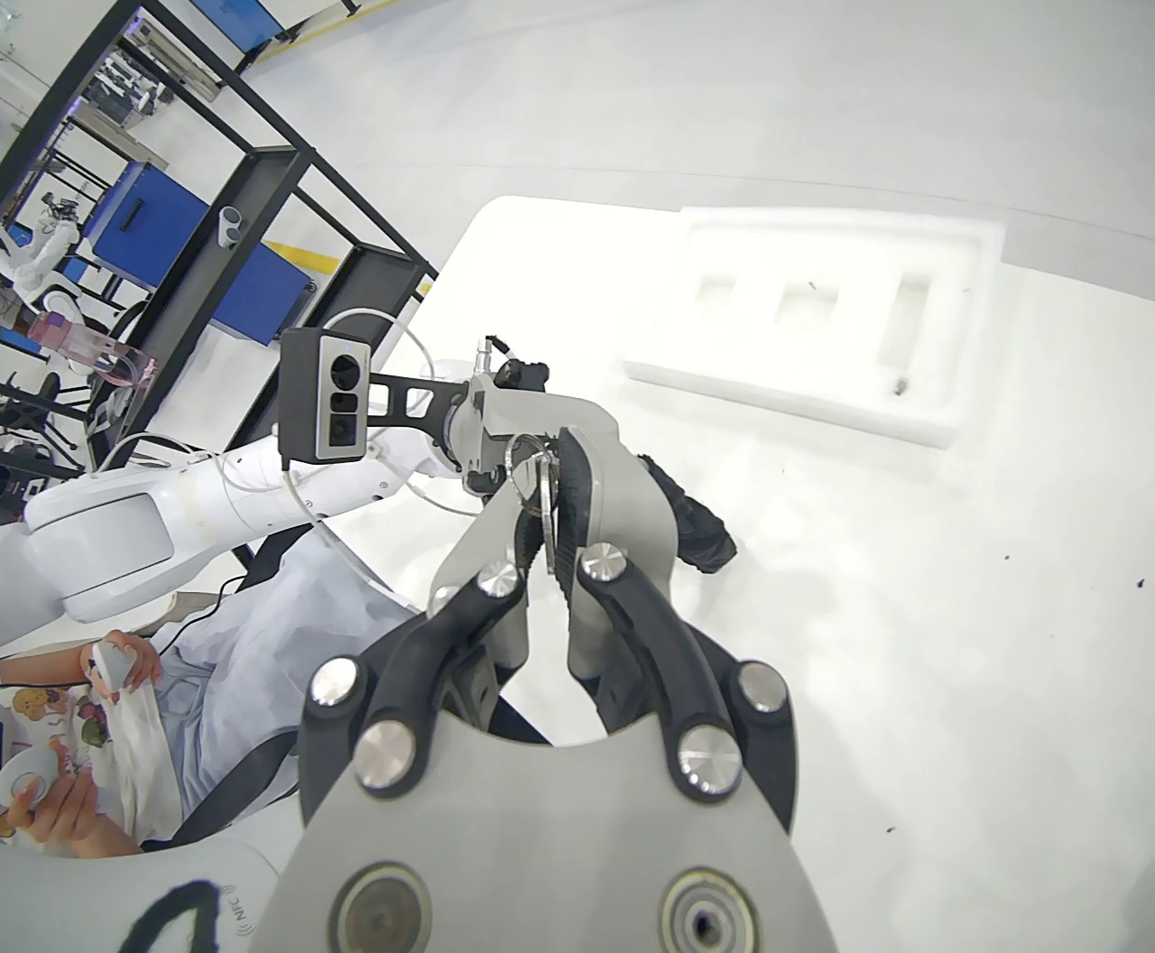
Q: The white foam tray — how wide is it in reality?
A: 293 millimeters
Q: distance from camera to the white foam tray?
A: 389 millimeters
